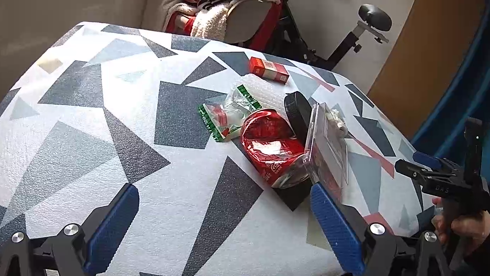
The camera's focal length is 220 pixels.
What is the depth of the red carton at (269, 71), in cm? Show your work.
Actual size: about 9.8 cm
Edges: (248, 64), (288, 77)
Apparent size = sqrt((288 - 248)^2 + (77 - 64)^2) = 42 px
Distance = focal length * actual size / apparent size = 220 * 9.8 / 42 = 51.3 cm
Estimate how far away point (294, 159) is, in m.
0.22
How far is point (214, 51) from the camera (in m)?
0.53
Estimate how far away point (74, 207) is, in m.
0.16
